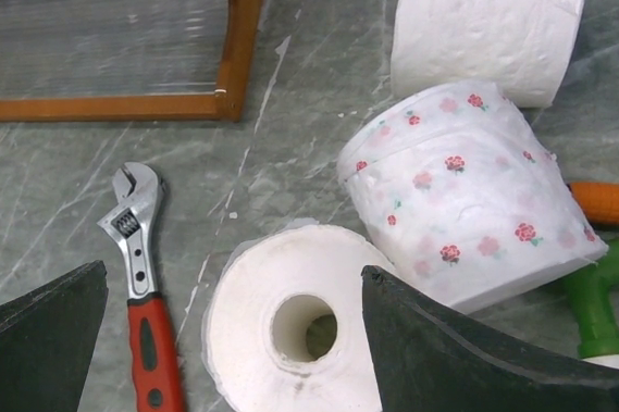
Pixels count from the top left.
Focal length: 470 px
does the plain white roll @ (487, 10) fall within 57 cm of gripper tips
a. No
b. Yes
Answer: b
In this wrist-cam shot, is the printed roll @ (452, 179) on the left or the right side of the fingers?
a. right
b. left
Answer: a
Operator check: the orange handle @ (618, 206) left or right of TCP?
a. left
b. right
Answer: b
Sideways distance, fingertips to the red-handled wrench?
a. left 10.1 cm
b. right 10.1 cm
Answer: a
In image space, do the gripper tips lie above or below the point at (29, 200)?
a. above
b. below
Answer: b
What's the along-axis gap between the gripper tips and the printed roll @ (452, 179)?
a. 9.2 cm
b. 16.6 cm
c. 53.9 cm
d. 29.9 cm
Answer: a
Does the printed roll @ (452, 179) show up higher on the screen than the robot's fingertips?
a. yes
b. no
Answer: a
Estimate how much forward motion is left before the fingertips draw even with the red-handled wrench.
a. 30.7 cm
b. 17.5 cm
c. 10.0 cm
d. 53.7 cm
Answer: b
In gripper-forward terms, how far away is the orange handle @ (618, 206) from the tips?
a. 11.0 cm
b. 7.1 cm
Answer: a
